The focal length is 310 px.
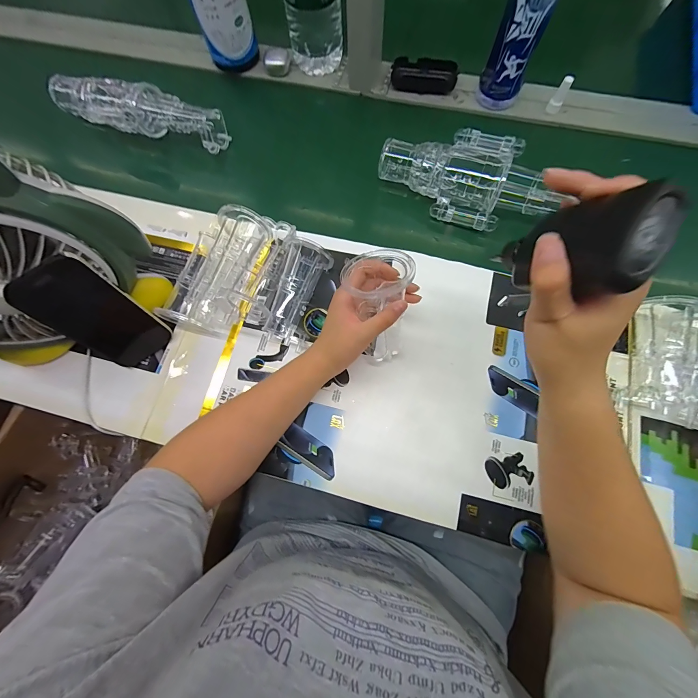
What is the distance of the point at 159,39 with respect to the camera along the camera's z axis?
586 mm

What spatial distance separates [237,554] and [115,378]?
10.92 inches

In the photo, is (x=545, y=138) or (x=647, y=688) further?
(x=545, y=138)

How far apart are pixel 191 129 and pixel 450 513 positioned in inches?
26.88

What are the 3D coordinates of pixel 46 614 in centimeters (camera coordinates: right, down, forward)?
(-19.1, 16.7, 19.7)

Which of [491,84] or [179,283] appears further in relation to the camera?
[491,84]

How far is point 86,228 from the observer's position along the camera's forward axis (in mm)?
334

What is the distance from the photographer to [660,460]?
1.213 feet

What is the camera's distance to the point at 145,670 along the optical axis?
0.194m

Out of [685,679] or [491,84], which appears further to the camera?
[491,84]

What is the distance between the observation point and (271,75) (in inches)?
22.13

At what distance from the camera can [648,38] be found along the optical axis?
2.142ft

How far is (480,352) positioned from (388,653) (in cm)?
31.9

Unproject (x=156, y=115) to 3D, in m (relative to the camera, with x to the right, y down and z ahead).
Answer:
(-0.326, -0.396, 0.532)

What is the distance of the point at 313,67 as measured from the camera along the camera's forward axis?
571mm

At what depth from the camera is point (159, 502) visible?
295mm

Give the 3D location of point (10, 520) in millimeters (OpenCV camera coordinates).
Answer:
(-609, 308, 564)

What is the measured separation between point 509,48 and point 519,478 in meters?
0.597

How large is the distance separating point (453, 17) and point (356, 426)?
3.098 feet

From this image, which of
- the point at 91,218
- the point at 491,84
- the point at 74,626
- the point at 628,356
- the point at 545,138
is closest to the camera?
the point at 74,626

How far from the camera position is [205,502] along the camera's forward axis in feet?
1.091

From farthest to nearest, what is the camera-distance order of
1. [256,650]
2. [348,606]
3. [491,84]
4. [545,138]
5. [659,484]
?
1. [545,138]
2. [491,84]
3. [659,484]
4. [348,606]
5. [256,650]

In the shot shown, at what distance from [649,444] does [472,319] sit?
25.3 cm
